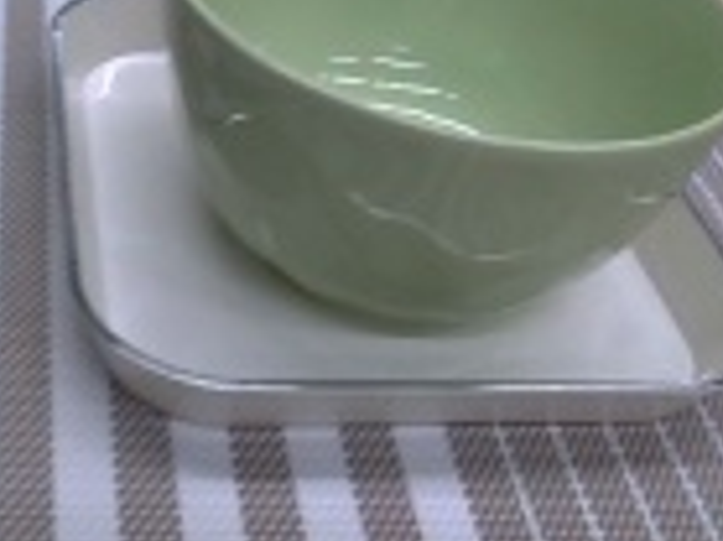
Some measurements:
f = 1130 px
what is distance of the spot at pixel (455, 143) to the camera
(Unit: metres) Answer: 0.19
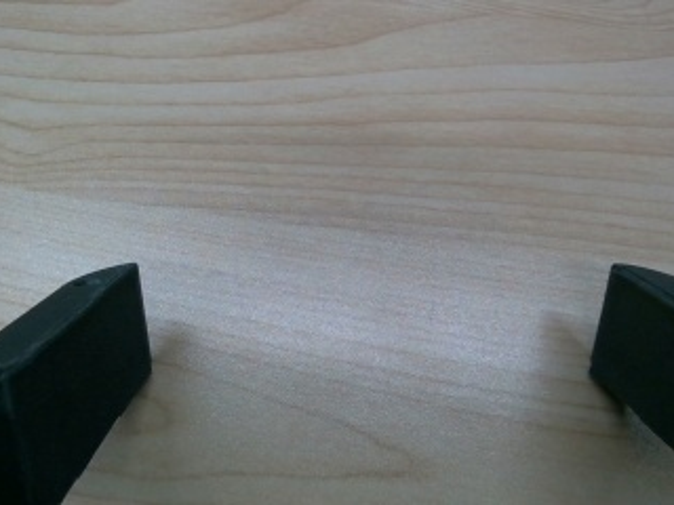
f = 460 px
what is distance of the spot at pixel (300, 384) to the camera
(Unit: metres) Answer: 0.10
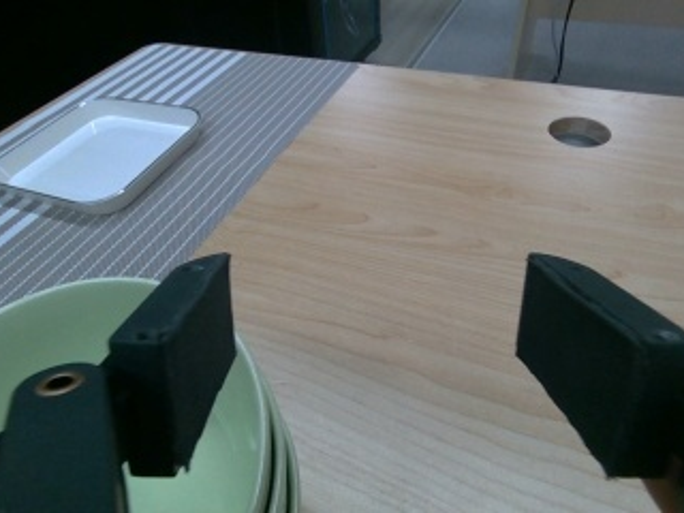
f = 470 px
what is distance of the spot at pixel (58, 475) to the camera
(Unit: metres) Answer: 0.05
